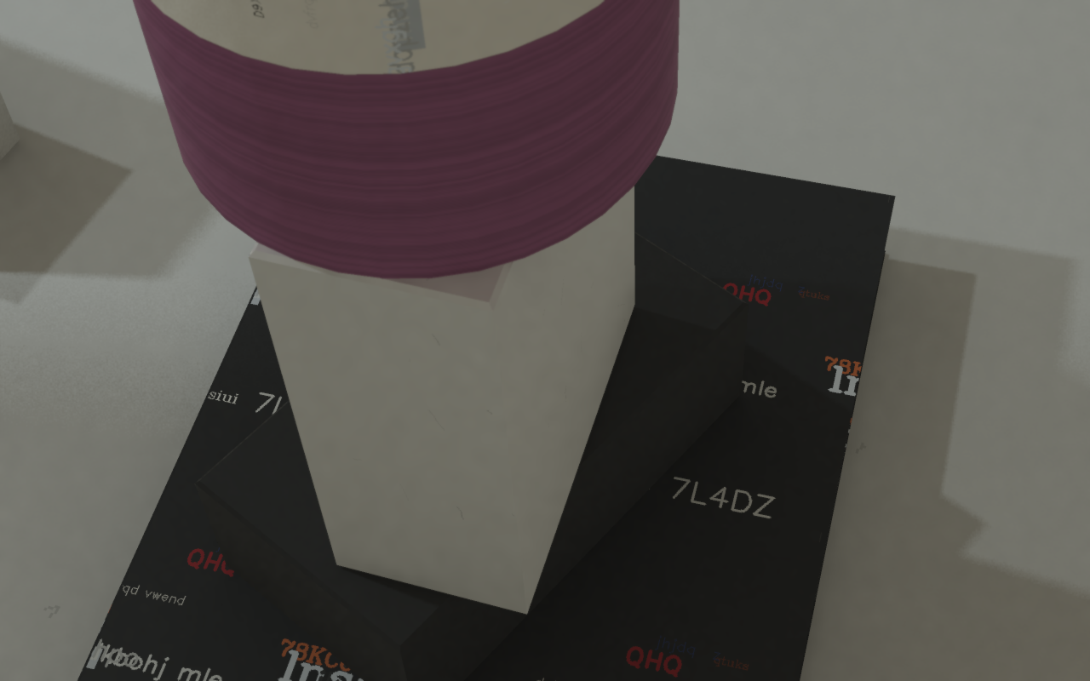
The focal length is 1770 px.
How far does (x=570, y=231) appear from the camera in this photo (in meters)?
0.247

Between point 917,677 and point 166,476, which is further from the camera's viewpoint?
point 166,476

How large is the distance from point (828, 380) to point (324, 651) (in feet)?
0.399

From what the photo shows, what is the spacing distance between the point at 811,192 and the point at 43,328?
0.611 ft

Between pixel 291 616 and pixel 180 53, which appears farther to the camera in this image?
pixel 291 616

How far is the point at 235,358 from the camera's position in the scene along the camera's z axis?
0.392m

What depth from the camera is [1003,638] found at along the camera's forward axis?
36.8cm

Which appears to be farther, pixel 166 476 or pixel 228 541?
pixel 166 476

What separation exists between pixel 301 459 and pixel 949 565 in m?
0.142

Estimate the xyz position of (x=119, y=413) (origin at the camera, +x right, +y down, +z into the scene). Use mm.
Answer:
(-99, 17, 411)

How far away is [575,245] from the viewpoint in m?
0.285

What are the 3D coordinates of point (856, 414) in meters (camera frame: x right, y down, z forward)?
(0.071, 0.017, 0.402)

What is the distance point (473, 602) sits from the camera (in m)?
0.326

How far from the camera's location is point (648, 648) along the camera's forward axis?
1.138 ft

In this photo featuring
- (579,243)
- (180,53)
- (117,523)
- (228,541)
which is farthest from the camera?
(117,523)

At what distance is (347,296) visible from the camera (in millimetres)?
249

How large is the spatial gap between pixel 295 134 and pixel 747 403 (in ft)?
0.582

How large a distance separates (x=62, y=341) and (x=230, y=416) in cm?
6.5

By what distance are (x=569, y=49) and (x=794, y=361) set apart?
7.03 inches

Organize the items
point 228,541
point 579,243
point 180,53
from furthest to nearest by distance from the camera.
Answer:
point 228,541
point 579,243
point 180,53

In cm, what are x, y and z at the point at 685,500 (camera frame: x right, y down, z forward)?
(2.9, 3.3, 36.6)

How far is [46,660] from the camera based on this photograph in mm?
375

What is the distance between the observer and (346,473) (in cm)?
29.2
